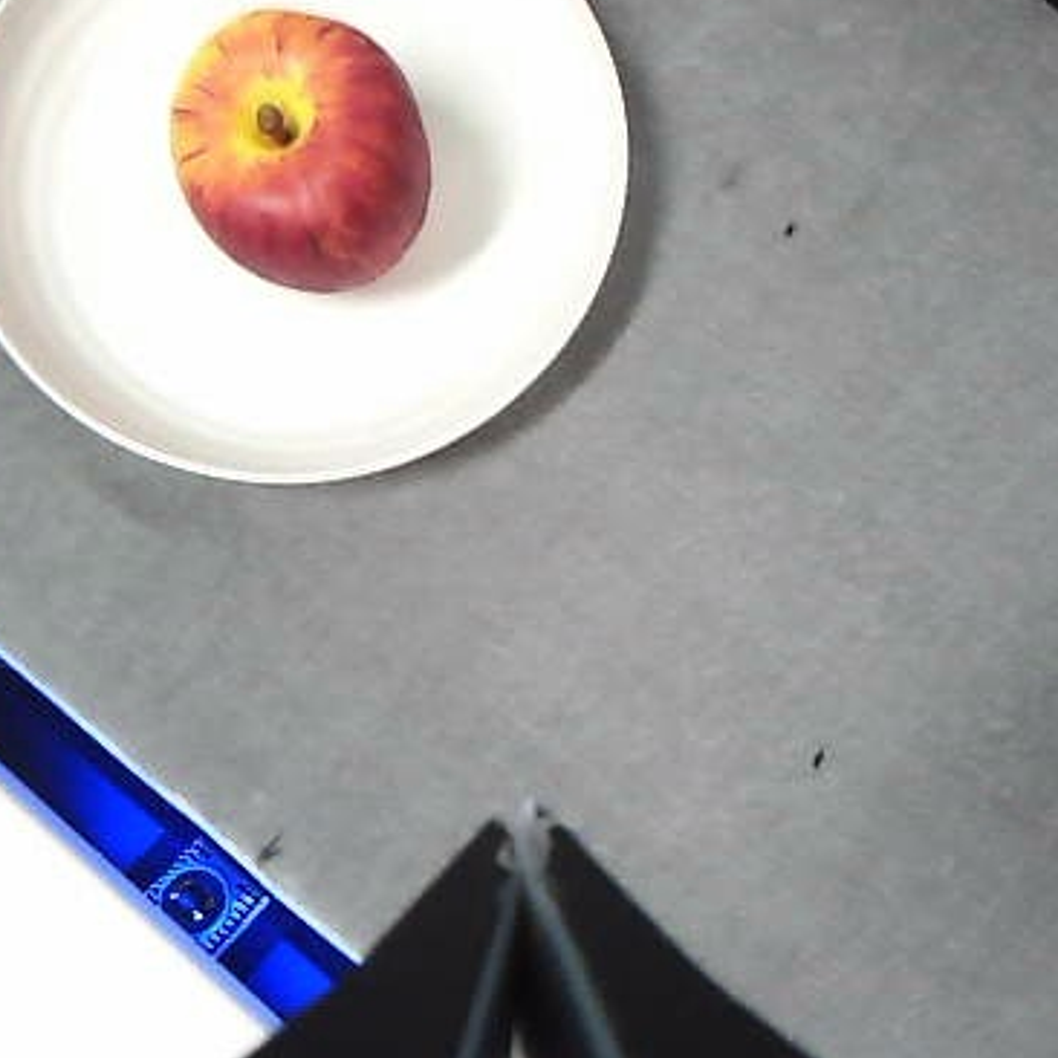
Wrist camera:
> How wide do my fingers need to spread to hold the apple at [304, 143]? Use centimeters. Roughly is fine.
Best guess: 7 cm.
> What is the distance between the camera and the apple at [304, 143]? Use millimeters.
About 345 mm from the camera.
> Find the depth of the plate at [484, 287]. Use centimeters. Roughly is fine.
40 cm or so.
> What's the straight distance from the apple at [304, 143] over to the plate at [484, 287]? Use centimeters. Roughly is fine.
I get 8 cm.
